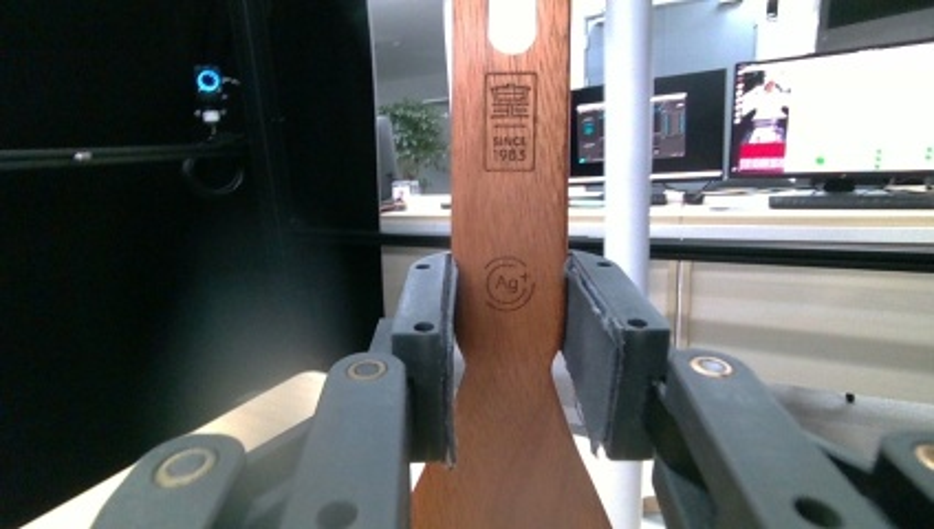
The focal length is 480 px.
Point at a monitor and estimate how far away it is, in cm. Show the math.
Position in the image: (831, 120)
Edges: (831, 54), (831, 188)
Span in the image = 188 − 54 = 134 px
Physical span ≈ 40.2 cm
Depth = focal length × physical span / span in the image = 480 × 40.2 / 134 = 144.0 cm
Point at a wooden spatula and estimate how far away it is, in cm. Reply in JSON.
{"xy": [516, 483], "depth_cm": 9.8}
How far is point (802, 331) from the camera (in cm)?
131.1
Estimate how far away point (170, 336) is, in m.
1.378
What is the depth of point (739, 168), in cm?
157.1
